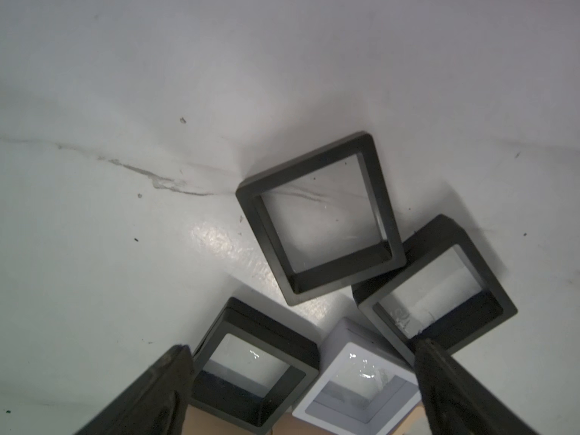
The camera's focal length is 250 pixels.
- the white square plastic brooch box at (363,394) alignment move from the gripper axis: 5.2 cm to the right; 11.9 cm down
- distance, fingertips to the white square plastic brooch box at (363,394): 14.0 cm
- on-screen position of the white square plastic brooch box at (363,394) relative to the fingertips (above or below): below
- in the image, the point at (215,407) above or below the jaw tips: below
